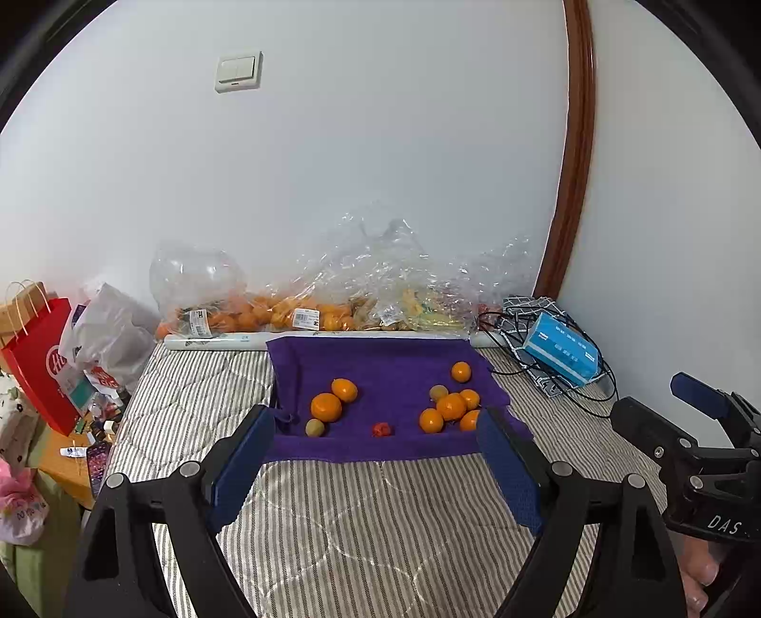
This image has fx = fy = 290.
[request] Between the smaller orange @ (x=326, y=406) and the blue box @ (x=551, y=342), how far is it? I need it in cm. Just the number.
[reply] 41.5
[request] How wide does the smaller orange @ (x=326, y=406) measure? I need it in cm. Just the number.
[reply] 4.1
